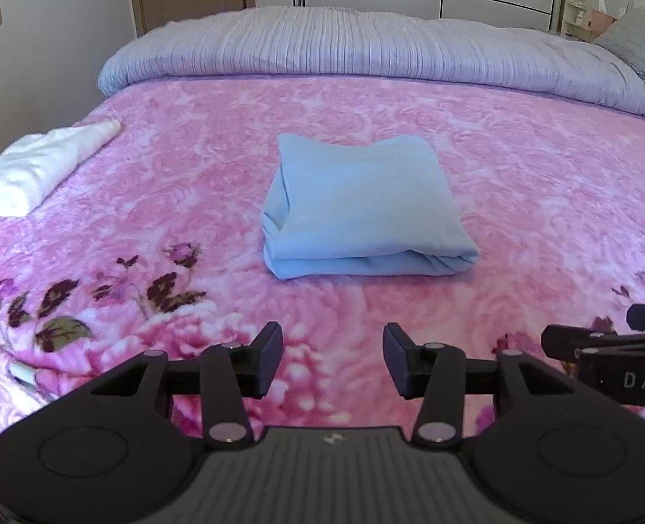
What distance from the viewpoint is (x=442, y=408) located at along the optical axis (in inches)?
2.72

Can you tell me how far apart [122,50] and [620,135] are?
162.1 centimetres

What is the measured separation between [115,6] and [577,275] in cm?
279.2

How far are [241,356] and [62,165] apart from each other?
644 mm

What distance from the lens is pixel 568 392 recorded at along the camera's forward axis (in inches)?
2.62

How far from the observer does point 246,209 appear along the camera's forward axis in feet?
1.512

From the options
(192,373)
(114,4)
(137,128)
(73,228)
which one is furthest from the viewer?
(114,4)

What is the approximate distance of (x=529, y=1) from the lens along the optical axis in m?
1.588

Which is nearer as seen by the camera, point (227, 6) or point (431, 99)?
point (431, 99)

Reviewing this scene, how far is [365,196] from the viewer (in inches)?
15.78

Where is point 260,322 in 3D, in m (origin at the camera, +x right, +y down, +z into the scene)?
(-0.059, 0.057, 0.325)

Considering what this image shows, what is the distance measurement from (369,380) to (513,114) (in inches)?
30.64

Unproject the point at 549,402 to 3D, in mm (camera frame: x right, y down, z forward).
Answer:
(49, 32, 62)

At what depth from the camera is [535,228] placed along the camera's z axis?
0.422 m

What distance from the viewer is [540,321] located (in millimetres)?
312

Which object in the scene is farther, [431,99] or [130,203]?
[431,99]

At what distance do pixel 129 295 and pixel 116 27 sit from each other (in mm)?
2492

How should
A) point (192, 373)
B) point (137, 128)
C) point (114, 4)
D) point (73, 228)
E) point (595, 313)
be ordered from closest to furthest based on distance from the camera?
point (192, 373)
point (595, 313)
point (73, 228)
point (137, 128)
point (114, 4)

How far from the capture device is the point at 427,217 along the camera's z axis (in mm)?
369

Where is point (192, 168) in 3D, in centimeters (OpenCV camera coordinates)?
(-22.0, -15.6, 55.4)

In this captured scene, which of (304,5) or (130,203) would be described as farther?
(304,5)

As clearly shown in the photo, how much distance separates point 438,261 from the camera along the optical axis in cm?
36.0
